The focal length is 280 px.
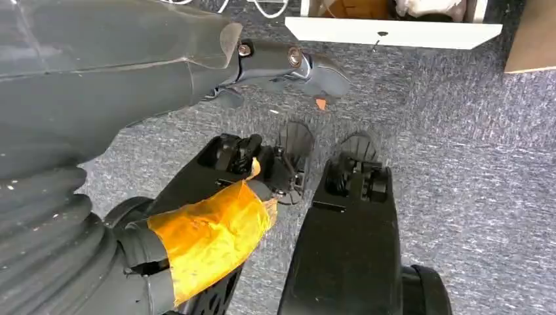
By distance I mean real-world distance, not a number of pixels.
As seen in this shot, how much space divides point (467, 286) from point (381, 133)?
48.8 centimetres

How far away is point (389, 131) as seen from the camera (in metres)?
0.732

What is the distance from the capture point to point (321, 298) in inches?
9.20

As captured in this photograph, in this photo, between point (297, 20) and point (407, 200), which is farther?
point (407, 200)

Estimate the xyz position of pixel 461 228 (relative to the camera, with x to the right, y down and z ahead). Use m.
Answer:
(0.475, 0.184, 0.737)

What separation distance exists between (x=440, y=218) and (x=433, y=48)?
1.422ft

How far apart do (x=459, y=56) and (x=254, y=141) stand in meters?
0.565

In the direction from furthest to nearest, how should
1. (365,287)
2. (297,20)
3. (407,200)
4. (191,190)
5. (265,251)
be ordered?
1. (265,251)
2. (407,200)
3. (297,20)
4. (191,190)
5. (365,287)

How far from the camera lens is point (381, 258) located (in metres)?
0.255

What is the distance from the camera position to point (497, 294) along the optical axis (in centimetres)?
75.0

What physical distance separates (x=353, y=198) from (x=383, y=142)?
47.5 centimetres

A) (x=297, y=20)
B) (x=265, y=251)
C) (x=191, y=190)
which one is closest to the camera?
(x=191, y=190)

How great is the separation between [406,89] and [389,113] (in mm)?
70

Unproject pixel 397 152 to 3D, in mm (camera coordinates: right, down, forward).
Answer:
(303, -16, 738)

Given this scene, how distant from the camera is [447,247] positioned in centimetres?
75.9

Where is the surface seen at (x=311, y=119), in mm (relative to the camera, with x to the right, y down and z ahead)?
(81, -110, 782)

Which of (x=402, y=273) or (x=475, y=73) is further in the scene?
(x=475, y=73)

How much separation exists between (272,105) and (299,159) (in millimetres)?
173

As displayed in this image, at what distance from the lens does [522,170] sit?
67.1cm

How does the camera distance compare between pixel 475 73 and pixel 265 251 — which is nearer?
pixel 475 73

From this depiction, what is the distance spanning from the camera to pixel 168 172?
0.959 metres

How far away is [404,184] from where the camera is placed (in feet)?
2.466

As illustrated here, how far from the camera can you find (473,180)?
0.704m
